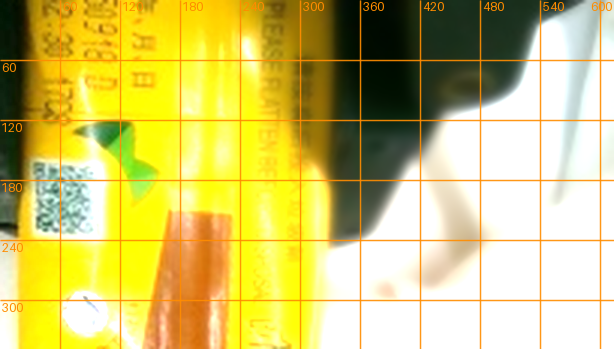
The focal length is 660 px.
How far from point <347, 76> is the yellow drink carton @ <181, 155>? 23 mm.
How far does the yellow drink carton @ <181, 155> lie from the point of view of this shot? 82 mm.
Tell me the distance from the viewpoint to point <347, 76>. 73 mm.
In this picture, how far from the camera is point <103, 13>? 79 mm.
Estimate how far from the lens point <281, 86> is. 82 mm.
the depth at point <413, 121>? 72 mm.
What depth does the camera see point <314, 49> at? 82 mm.
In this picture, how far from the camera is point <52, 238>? 82 mm.
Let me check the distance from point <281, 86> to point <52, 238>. 35 mm.
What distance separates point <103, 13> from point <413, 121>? 39 mm.
